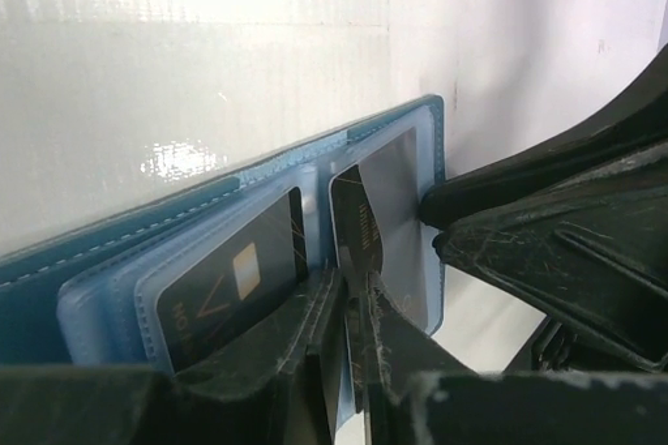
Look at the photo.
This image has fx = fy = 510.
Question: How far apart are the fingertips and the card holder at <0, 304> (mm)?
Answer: I'd put it at 86 mm.

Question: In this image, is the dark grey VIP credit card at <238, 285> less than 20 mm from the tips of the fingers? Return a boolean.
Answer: False

